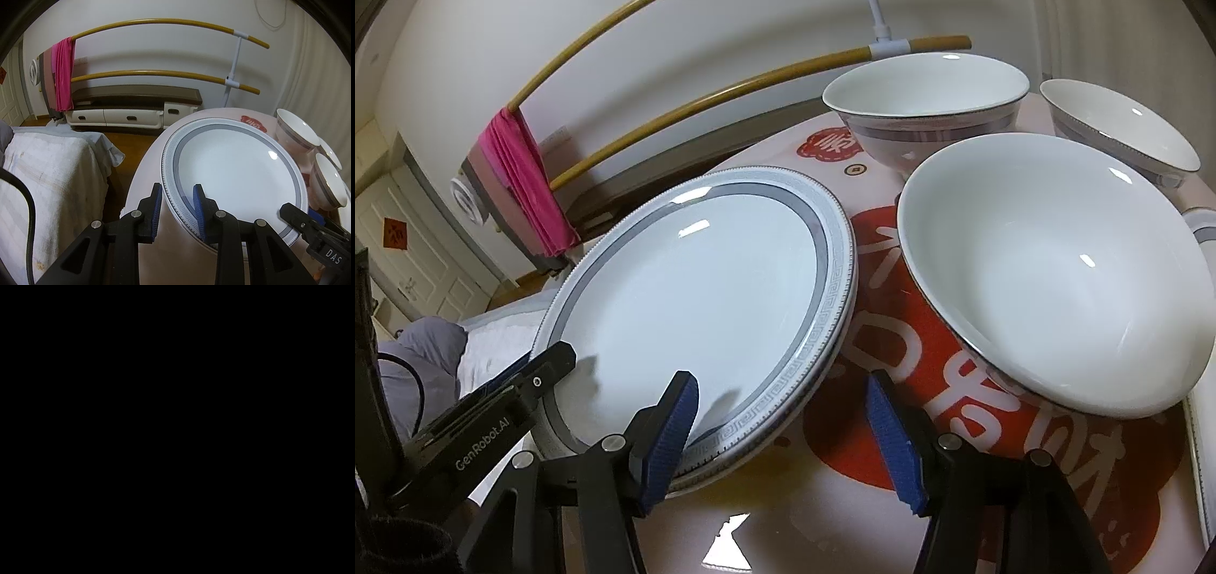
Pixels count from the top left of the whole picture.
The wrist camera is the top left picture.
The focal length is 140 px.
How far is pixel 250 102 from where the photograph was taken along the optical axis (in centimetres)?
137.3

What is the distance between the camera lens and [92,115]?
117.7cm

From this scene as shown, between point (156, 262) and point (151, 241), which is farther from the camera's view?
point (156, 262)

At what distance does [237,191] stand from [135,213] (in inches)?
4.96

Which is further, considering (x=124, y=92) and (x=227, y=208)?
(x=124, y=92)

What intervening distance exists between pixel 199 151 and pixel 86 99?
1443 mm

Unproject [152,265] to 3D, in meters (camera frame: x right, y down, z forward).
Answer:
(-0.022, 0.101, 0.091)

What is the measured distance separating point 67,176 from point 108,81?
133.9 centimetres

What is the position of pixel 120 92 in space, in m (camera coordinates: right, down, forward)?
(-0.535, -0.583, 1.124)

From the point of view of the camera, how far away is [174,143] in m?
0.165

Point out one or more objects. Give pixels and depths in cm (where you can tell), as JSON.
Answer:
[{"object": "towel-covered bed", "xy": [50, 175]}, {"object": "pink cloth", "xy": [64, 74]}, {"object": "round table", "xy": [175, 254], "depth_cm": 10.2}, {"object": "low cabinet", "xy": [131, 109], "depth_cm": 114.8}]

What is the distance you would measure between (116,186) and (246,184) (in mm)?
864

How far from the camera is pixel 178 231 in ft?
0.393

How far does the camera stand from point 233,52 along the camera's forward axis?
0.997m

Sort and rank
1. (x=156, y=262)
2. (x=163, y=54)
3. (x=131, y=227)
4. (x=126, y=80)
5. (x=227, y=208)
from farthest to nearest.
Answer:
(x=126, y=80), (x=163, y=54), (x=227, y=208), (x=156, y=262), (x=131, y=227)

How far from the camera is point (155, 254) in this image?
0.100 meters

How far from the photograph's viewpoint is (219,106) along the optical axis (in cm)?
145.0

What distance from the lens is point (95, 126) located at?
1.300 m
